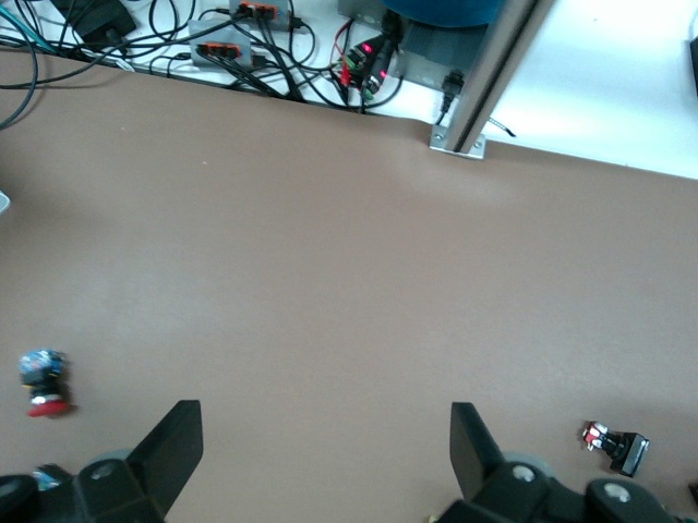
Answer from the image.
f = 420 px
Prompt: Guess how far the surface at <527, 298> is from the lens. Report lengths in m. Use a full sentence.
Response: Measured from the camera, the surface at <527, 298> is 0.577 m away.

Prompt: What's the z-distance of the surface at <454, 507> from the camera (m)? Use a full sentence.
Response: The distance between the lens and the surface at <454, 507> is 0.087 m.

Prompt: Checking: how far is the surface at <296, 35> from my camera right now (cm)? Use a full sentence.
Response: Measured from the camera, the surface at <296, 35> is 68.1 cm away.

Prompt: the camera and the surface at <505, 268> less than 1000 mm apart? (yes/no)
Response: Yes.

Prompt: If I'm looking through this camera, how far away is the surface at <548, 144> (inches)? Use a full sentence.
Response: From where the picture was taken, the surface at <548, 144> is about 25.2 in away.

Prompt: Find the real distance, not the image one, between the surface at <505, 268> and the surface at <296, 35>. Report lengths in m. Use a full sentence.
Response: The distance separating the surface at <505, 268> and the surface at <296, 35> is roughly 0.494 m.

